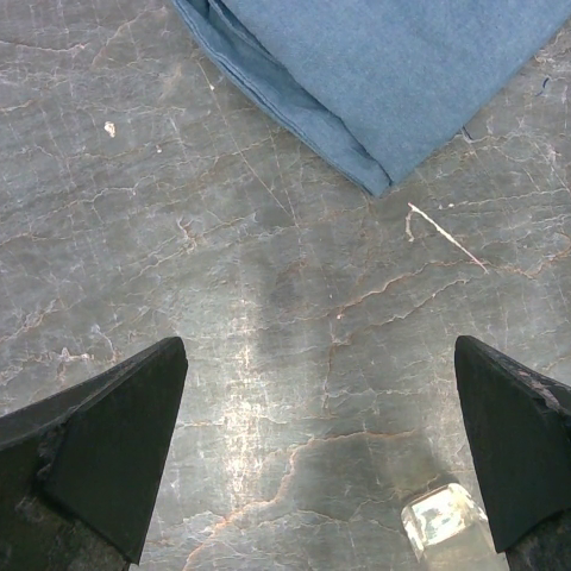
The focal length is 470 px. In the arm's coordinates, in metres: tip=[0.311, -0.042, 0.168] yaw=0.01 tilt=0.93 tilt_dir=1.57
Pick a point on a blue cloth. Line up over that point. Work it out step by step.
Blue cloth: pixel (374, 82)
Where the gripper would land: (315, 325)
Error right in the picture ≈ 0.035 m
Error up in the picture ≈ 0.144 m
Picture right, in the arm's axes = (cos(yaw), sin(yaw)) = (cos(0.01), sin(0.01)) = (1.000, 0.010)
Picture up, in the arm's axes = (-sin(yaw), cos(yaw)) = (-0.010, 1.000)
Move = error right × picture right + error up × picture up = 0.035 × (1.000, 0.010) + 0.144 × (-0.010, 1.000) = (0.034, 0.144) m
New position = tip + move = (0.311, -0.042) + (0.034, 0.144) = (0.345, 0.102) m
Length of the move = √(0.034² + 0.144²) = 0.148 m
Lined up before the move (within 0.02 m)? 0.148 ≥ 0.02, so no
